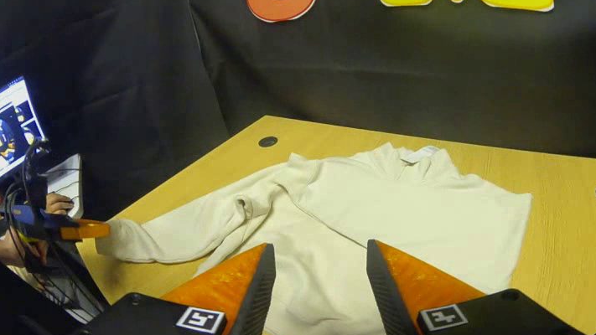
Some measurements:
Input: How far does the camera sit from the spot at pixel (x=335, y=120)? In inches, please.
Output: 29.3 in
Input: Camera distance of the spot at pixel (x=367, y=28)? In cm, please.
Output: 50.7 cm
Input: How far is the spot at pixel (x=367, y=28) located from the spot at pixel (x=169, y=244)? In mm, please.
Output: 666 mm
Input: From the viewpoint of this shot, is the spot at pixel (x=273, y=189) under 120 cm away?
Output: yes
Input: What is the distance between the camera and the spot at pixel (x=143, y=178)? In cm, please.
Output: 112.8 cm
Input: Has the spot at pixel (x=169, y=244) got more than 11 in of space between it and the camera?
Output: yes
